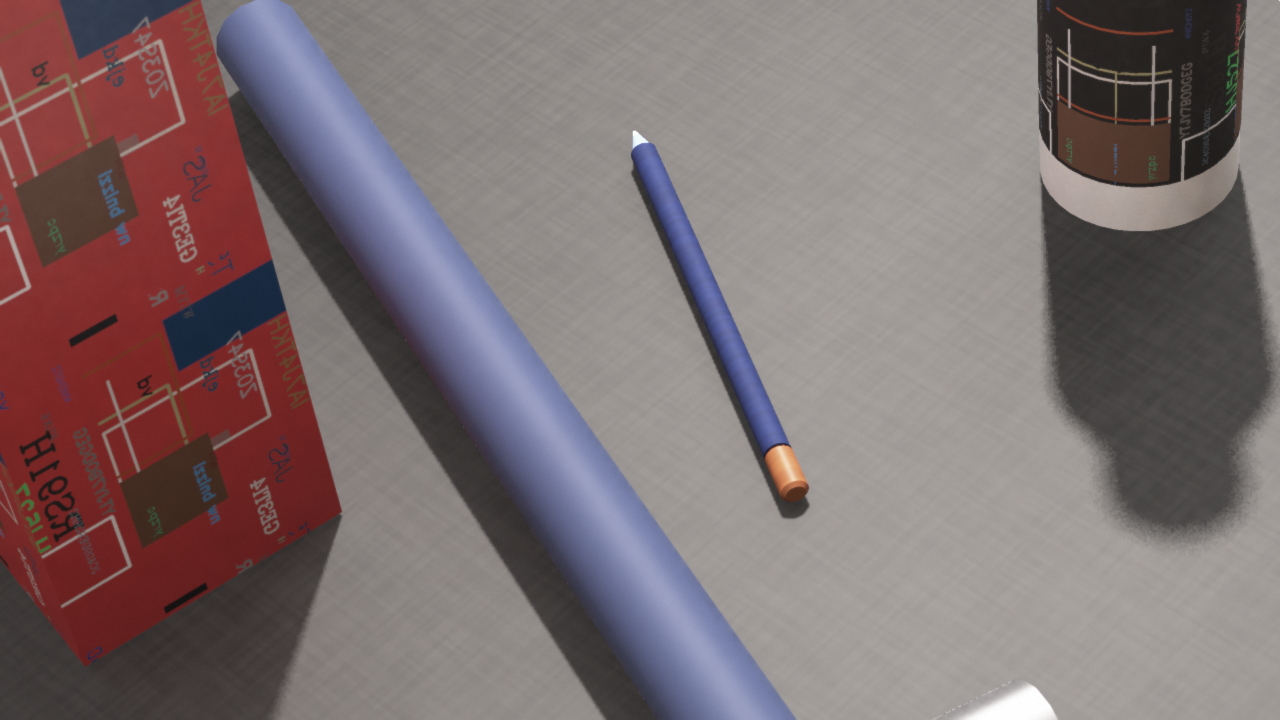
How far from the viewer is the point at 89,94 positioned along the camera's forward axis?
585 millimetres

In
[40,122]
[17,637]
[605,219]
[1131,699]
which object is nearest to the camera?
[40,122]

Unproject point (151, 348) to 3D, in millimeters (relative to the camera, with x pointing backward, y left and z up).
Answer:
(-633, 105, 2)

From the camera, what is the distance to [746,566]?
676mm

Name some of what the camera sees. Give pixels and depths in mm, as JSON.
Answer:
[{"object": "pen", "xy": [719, 323], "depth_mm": 721}]

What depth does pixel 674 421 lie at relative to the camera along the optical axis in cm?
71.0

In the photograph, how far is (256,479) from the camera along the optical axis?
67.6cm

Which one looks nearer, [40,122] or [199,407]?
[40,122]

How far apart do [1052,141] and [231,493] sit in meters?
0.223

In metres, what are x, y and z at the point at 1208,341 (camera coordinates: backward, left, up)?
(-0.709, -0.137, 0.004)

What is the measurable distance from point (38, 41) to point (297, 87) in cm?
20.5

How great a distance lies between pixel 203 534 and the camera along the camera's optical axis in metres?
0.675

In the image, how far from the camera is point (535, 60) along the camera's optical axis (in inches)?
31.87

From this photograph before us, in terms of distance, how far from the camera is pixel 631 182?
0.771 metres

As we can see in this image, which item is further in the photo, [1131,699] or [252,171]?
[252,171]

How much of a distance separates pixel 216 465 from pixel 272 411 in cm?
1.7

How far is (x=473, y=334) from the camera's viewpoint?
70.2 centimetres

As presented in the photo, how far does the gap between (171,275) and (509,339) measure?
103 millimetres
